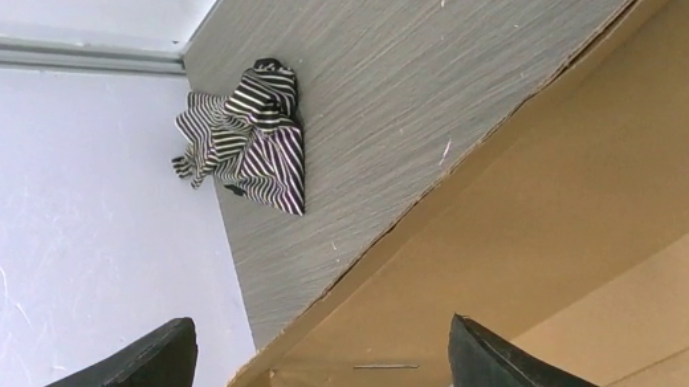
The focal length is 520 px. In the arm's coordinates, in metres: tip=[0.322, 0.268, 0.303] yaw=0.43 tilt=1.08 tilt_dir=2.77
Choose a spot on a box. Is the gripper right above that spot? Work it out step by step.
Box: at (643, 259)
Where the gripper would land: (667, 245)
Error right in the image ≈ -0.014 m
Error up in the image ≈ -0.010 m
Image right, in the arm's axes = (cos(yaw), sin(yaw)) = (cos(0.43), sin(0.43)) = (0.909, 0.417)
Image up, in the arm's axes = (-sin(yaw), cos(yaw)) = (-0.417, 0.909)
Move = error right × image right + error up × image up = -0.014 × (0.909, 0.417) + (-0.010) × (-0.417, 0.909) = (-0.009, -0.015) m
Target = tip + move = (0.322, 0.268) + (-0.009, -0.015) = (0.313, 0.253) m
Length of the move = √((-0.009)² + (-0.015)²) = 0.017 m
Lined up (within 0.02 m)? 0.017 < 0.02, so yes
